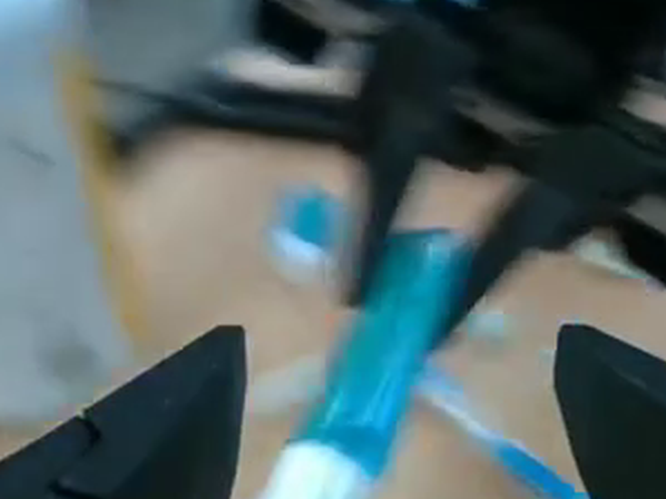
i need the depth for the toothpaste tube at (370, 375)
Use centimeters. Leave out the unit. 16.2
Which sits further from the lens, pixel (475, 439) or pixel (232, 304)? pixel (232, 304)
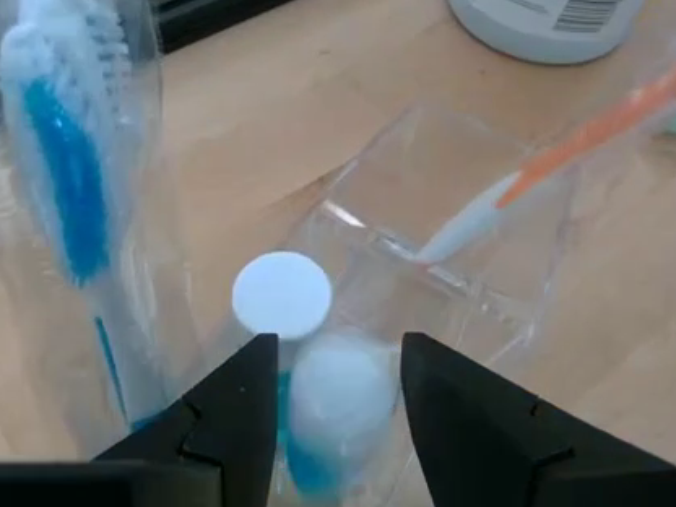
i need the depth for pixel (158, 69)
Use centimeters. Leave out the unit. 26.4
Which sits further from the lens, pixel (208, 73) or pixel (501, 429)? pixel (208, 73)
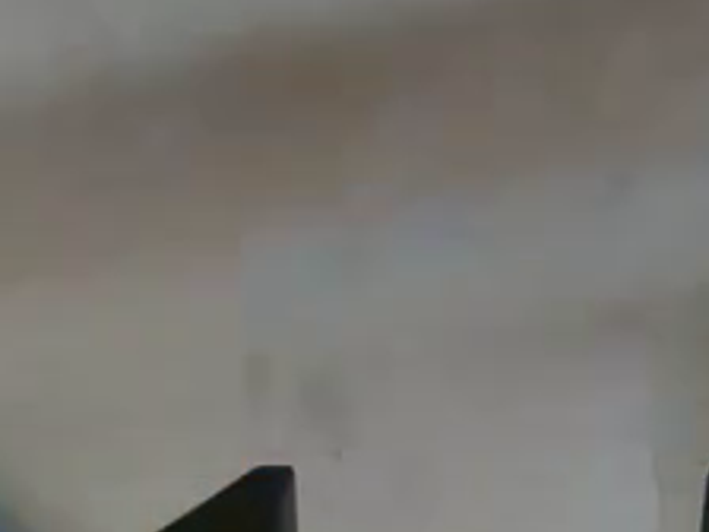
i need the depth for pixel (438, 400)
Use centimeters. Leave out the unit. 15.7
Which sits further from the lens, pixel (191, 527) or pixel (257, 172)? pixel (257, 172)
